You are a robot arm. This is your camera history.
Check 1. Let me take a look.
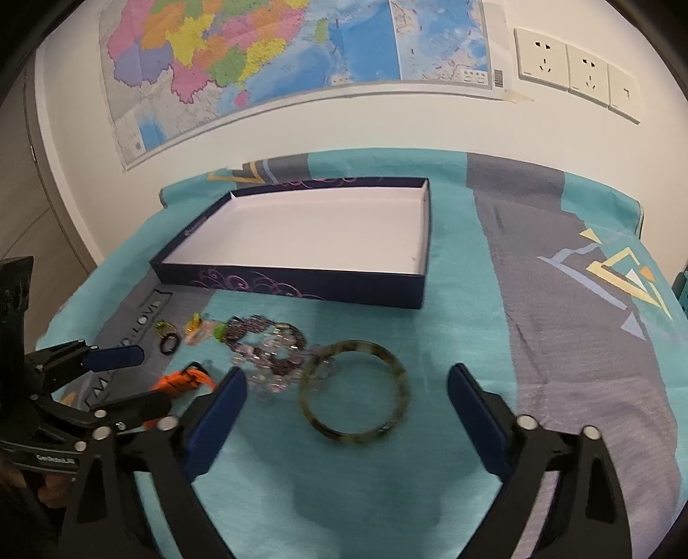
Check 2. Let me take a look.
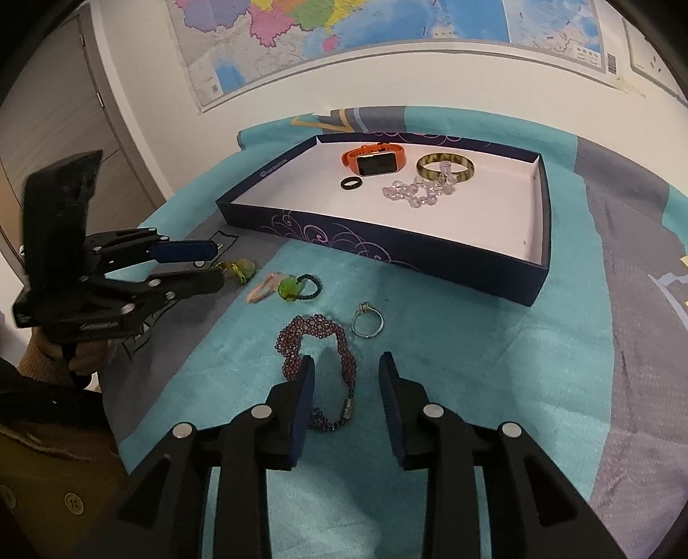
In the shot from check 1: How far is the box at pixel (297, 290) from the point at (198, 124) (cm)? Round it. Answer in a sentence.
distance from the box at pixel (297, 290) to the point at (198, 124) is roughly 48 cm
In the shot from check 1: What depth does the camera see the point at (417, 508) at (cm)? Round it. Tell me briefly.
The depth at the point at (417, 508) is 9 cm.
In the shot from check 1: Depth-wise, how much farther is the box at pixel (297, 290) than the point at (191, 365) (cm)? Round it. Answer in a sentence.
The distance from the camera to the box at pixel (297, 290) exceeds that to the point at (191, 365) by 5 cm.
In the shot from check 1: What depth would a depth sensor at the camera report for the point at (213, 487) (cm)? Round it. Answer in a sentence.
The range from the camera to the point at (213, 487) is 11 cm.
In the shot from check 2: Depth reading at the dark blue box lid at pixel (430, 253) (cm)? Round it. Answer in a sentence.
The z-distance from the camera to the dark blue box lid at pixel (430, 253) is 14 cm.
